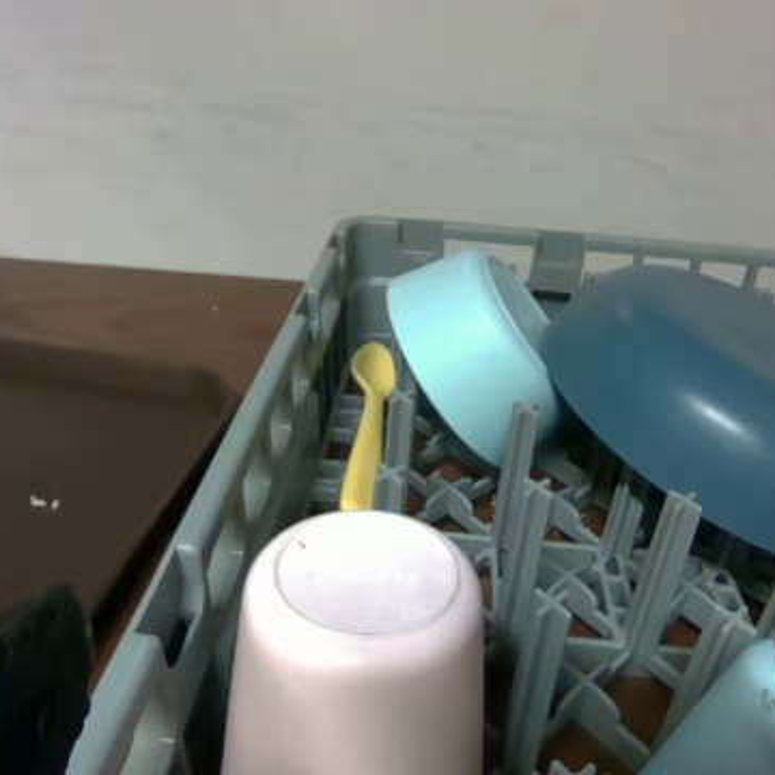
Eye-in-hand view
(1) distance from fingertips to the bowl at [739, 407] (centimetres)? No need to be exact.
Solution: 22 cm
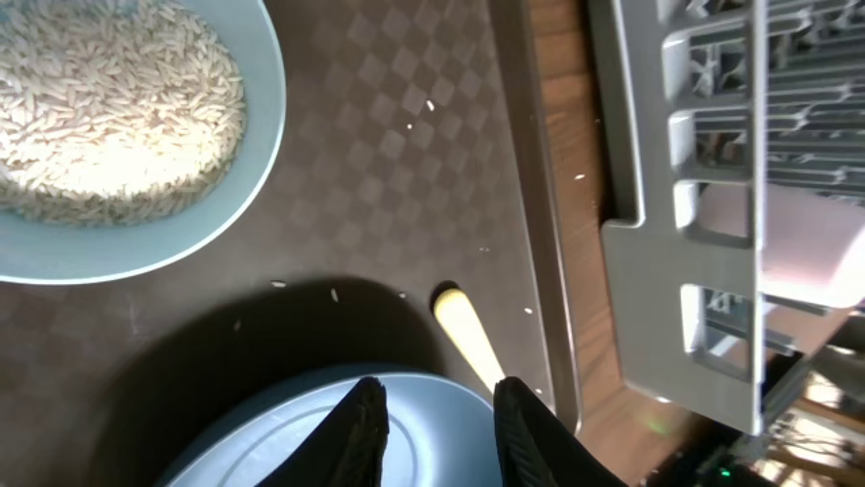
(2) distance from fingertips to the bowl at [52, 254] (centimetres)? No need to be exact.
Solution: 13 cm
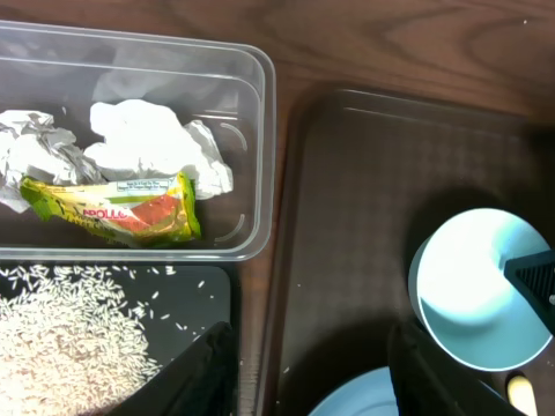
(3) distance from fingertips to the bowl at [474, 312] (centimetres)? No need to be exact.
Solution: 27 cm
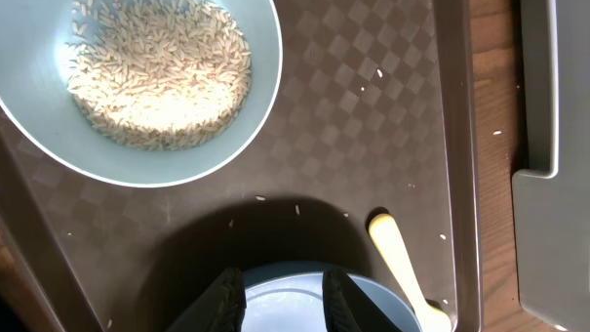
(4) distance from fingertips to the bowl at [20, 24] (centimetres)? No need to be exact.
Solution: 15 cm
